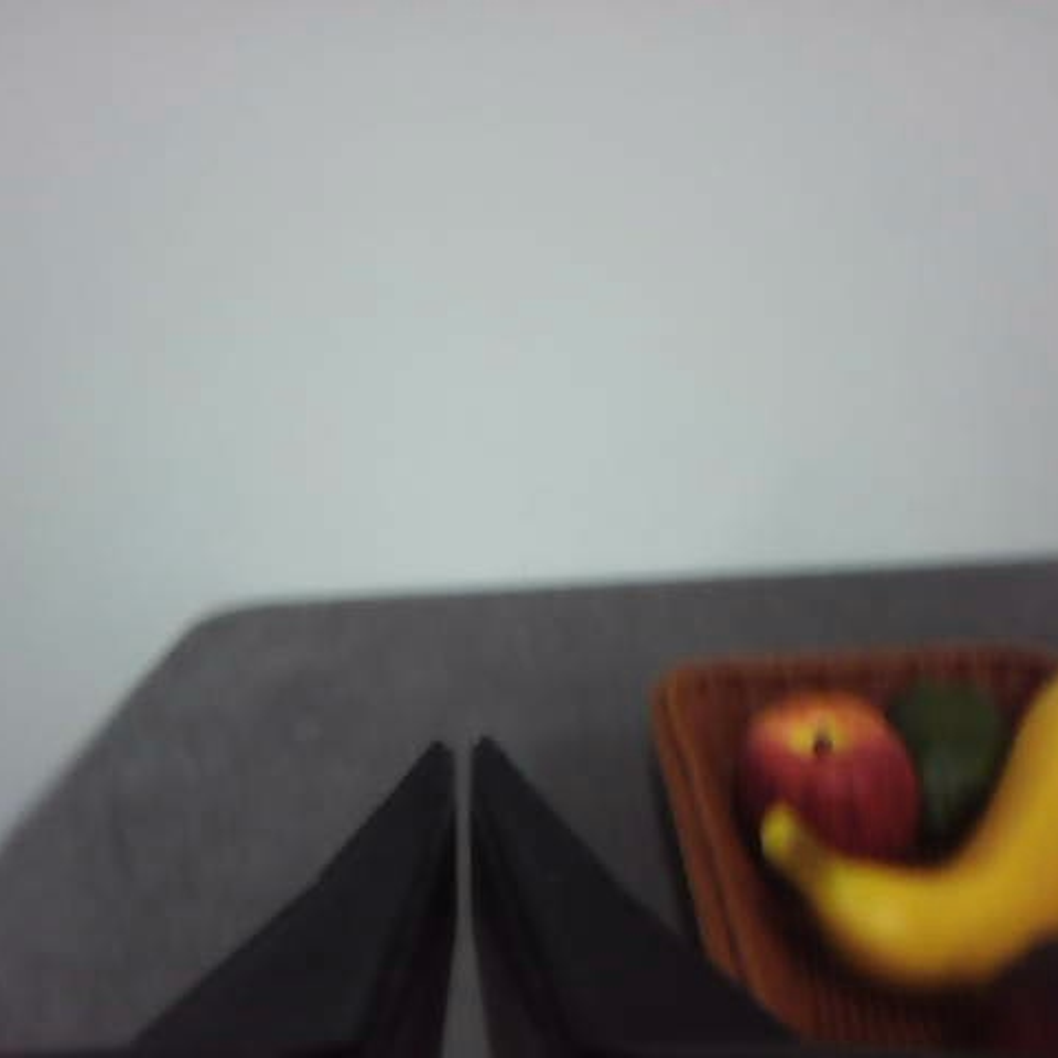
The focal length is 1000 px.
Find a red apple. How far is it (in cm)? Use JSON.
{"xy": [823, 750], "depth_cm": 38.1}
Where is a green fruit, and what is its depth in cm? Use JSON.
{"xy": [955, 728], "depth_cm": 41.1}
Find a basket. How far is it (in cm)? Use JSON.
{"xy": [752, 926], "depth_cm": 32.5}
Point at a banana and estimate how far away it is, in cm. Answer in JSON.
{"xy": [915, 926], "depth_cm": 31.9}
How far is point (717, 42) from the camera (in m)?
0.65
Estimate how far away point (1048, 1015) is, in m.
0.27
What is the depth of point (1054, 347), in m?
0.70
